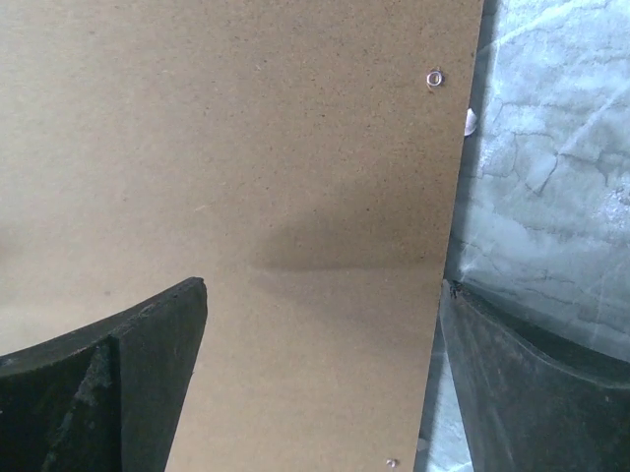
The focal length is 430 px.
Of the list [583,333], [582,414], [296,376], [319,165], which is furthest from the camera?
[296,376]

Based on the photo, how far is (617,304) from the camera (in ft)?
0.34

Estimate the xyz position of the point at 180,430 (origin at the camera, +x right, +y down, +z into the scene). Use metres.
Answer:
(-0.070, 0.101, 0.226)

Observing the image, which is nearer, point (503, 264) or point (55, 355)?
point (55, 355)

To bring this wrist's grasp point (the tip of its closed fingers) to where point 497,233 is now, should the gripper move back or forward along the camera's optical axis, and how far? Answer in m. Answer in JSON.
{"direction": "back", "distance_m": 0.023}

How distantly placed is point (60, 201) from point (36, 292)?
0.06 metres

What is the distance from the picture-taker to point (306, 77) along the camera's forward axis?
135 millimetres

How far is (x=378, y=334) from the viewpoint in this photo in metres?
0.17

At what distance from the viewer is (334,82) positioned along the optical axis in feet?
0.44

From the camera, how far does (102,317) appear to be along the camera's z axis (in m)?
0.21

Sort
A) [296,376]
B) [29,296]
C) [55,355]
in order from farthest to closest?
1. [29,296]
2. [296,376]
3. [55,355]

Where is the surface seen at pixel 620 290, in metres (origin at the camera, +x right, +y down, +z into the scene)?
(0.077, 0.014, 0.103)

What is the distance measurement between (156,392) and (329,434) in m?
0.11

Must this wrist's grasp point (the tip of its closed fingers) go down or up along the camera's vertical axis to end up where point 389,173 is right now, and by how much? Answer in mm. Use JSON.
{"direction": "up", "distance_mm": 38}

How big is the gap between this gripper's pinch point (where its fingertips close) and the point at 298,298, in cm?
2.4

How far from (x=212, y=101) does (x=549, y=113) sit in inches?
4.18

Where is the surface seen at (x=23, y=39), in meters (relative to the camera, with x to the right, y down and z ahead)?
(-0.108, -0.073, 0.163)

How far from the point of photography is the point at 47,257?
0.671 feet

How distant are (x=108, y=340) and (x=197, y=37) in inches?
3.99

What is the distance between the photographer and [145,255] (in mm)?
186

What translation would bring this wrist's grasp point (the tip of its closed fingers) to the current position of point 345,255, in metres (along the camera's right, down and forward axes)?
(0.009, -0.011, 0.007)

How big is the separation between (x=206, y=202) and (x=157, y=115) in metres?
0.04

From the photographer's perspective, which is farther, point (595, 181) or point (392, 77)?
point (392, 77)

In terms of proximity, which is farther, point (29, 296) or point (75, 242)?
point (29, 296)

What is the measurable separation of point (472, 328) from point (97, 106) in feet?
0.50

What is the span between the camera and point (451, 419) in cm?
17.0

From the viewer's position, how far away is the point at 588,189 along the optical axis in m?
0.10
